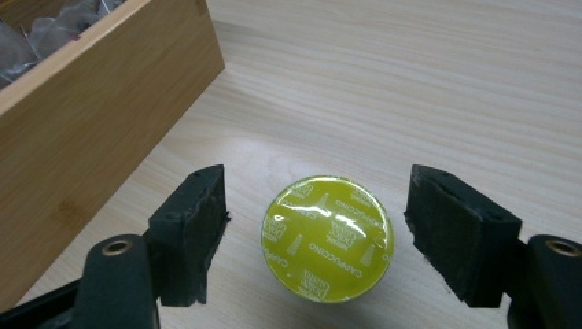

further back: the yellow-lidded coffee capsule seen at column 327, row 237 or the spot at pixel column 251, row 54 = spot at pixel column 251, row 54
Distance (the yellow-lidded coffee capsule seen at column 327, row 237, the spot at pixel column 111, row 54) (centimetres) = 14
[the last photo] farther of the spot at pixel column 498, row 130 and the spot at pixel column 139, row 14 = spot at pixel column 498, row 130
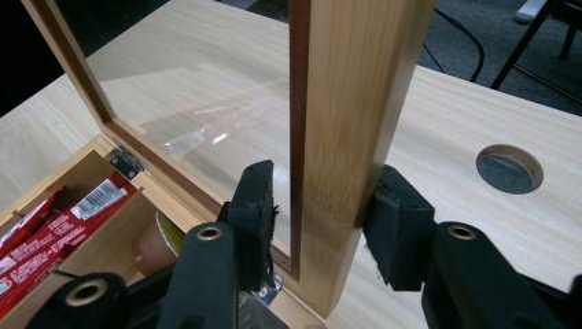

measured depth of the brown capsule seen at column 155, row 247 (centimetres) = 20
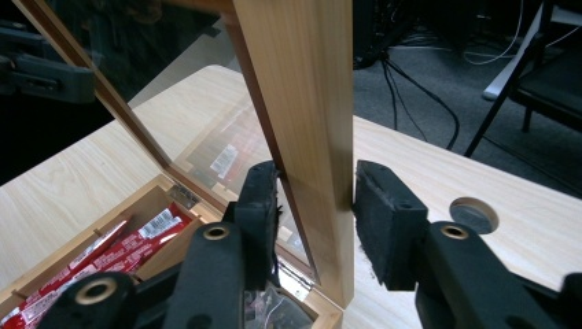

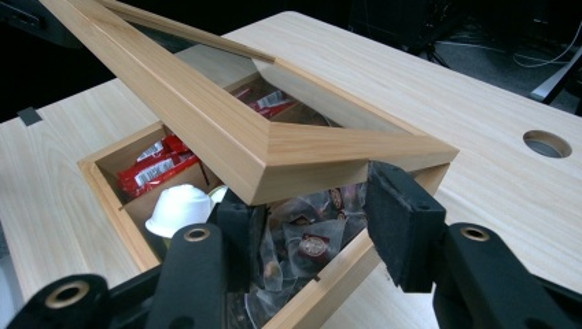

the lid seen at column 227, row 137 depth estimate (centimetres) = 7
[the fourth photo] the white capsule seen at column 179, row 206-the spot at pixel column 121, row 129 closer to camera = white capsule seen at column 179, row 206
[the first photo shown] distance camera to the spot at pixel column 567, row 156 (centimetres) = 17
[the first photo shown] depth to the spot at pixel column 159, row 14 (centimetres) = 16
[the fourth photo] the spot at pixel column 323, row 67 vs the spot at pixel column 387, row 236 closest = spot at pixel column 387, row 236
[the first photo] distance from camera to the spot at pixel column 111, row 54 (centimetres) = 15
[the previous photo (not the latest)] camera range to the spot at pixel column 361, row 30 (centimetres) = 160
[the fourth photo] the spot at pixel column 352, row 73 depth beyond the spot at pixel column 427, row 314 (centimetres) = 25
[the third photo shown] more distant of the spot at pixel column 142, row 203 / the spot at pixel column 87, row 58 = spot at pixel column 142, row 203
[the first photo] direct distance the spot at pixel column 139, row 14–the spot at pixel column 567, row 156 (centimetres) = 25
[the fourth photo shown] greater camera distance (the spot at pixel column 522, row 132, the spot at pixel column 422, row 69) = spot at pixel column 422, row 69
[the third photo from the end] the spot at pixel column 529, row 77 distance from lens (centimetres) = 108
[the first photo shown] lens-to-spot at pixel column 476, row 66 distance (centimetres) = 22
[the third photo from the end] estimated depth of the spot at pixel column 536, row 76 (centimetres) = 103
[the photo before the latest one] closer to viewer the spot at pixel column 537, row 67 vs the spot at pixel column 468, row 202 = spot at pixel column 468, row 202
